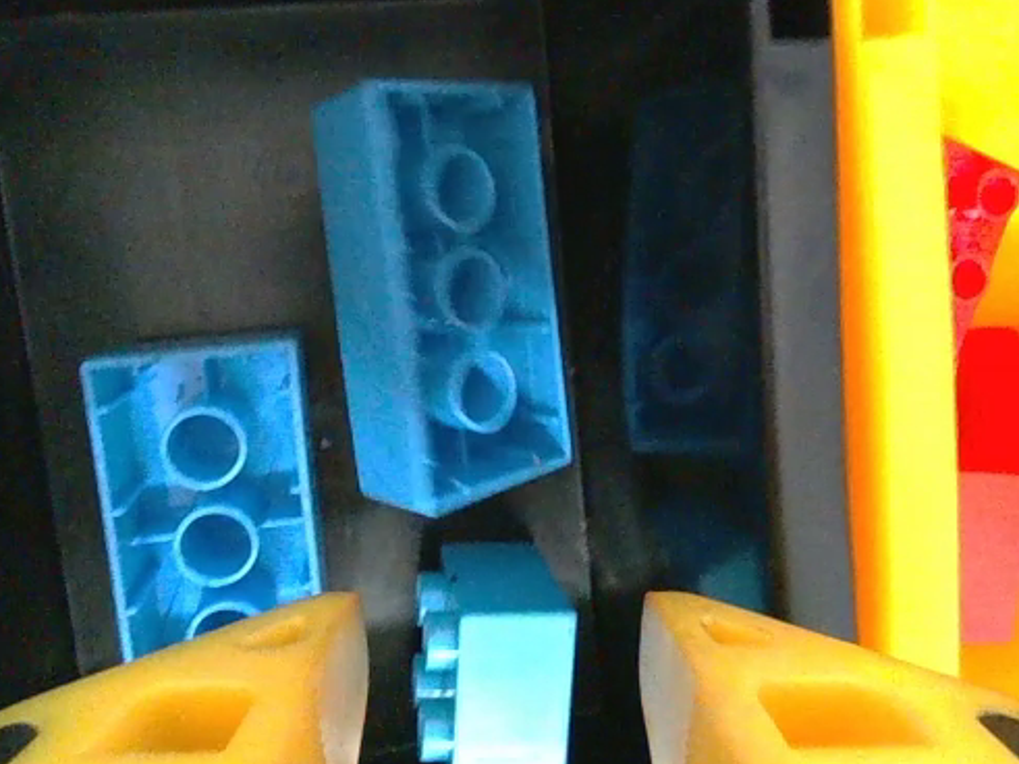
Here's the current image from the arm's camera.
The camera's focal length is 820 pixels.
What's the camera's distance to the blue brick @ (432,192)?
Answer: Roughly 4.5 inches.
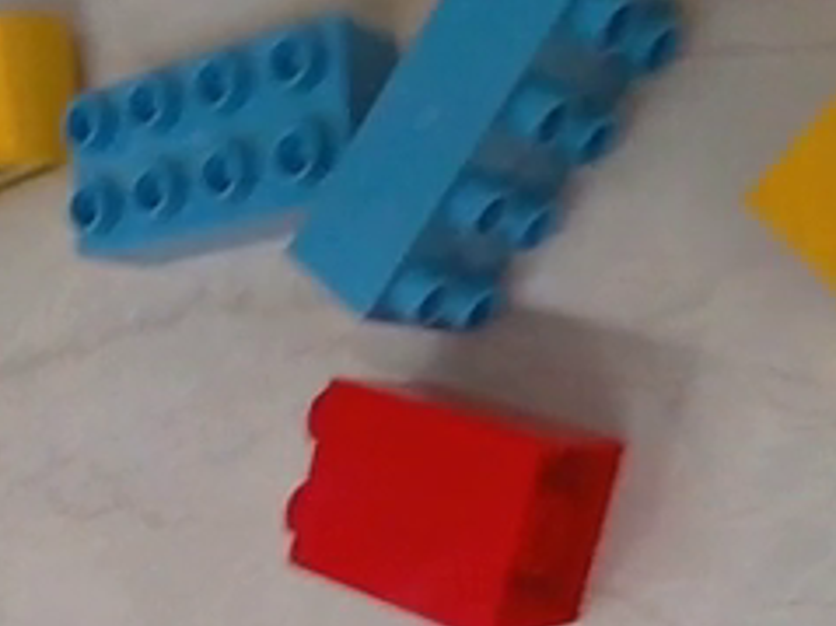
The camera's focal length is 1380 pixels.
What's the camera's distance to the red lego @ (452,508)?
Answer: Roughly 8.1 inches.
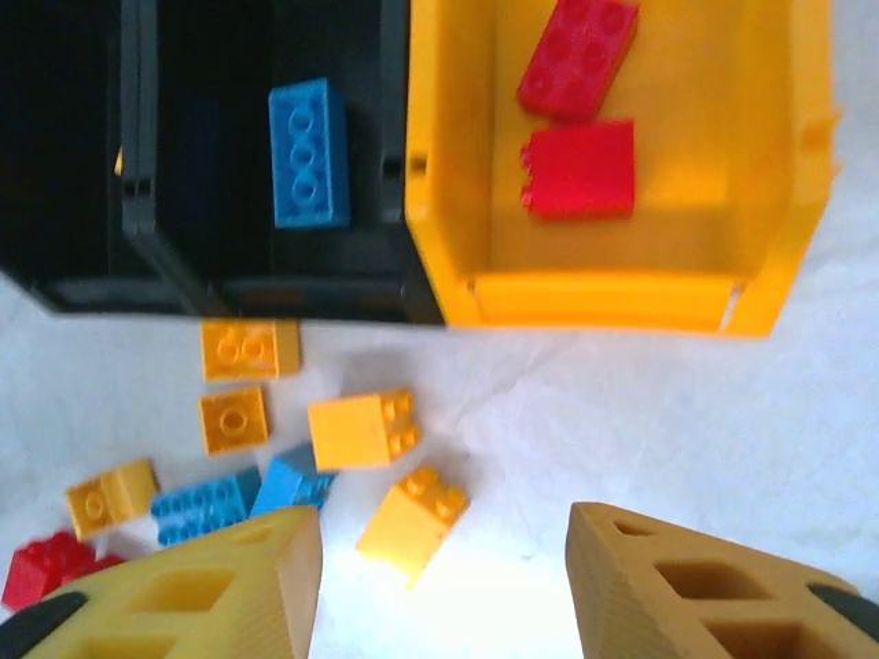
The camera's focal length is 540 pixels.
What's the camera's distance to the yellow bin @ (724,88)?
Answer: Roughly 8.5 inches.
